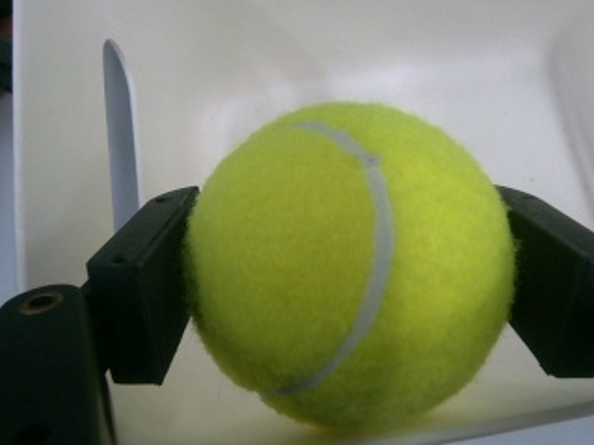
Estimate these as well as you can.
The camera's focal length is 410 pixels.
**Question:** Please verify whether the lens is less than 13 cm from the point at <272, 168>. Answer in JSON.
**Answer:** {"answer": true}

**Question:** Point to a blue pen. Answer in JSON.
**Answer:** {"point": null}

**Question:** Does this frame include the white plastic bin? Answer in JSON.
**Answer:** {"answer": true}

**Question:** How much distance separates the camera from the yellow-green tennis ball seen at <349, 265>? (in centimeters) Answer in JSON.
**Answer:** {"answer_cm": 6.7}

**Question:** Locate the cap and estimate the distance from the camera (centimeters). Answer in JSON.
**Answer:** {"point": null, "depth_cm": null}

